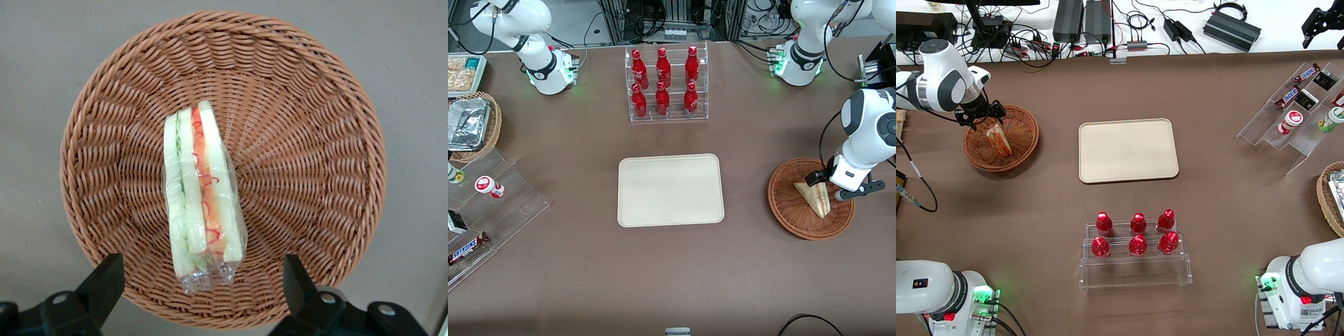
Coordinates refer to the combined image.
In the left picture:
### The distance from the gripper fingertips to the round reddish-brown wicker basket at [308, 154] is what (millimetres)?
165

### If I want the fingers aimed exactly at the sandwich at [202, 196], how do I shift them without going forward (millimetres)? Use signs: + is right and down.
(-5, -28)

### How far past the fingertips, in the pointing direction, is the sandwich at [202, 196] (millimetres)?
39

